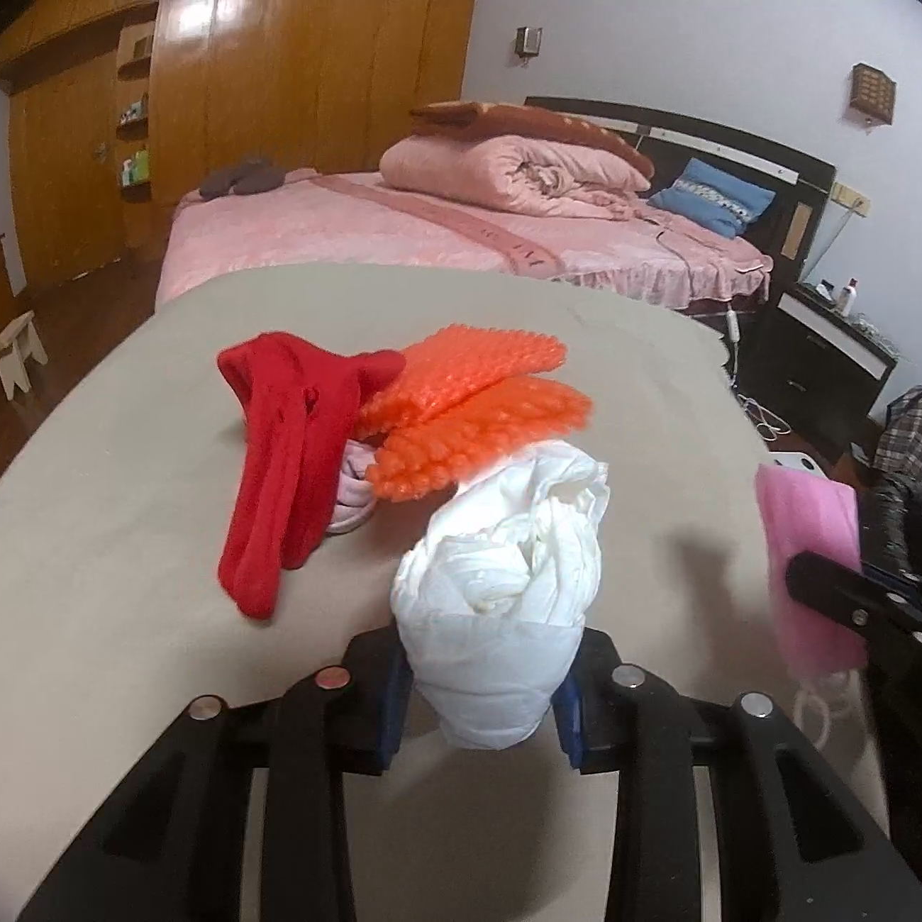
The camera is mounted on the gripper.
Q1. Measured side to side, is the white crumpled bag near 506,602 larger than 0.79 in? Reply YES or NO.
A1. YES

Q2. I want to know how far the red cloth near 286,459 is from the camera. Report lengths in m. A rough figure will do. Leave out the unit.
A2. 0.14

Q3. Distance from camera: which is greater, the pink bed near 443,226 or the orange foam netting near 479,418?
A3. pink bed

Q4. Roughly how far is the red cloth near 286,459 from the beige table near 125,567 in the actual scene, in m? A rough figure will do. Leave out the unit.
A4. 0.11

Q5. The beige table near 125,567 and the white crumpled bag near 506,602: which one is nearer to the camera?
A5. white crumpled bag

